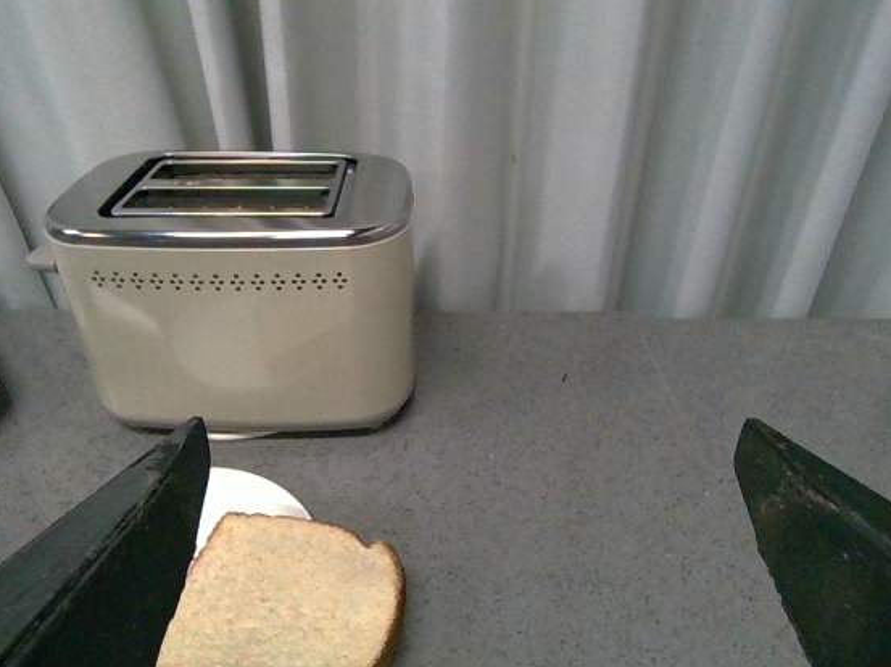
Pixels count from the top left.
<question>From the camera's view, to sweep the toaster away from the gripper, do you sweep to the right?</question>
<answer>No</answer>
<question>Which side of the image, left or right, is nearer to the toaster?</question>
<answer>Left</answer>
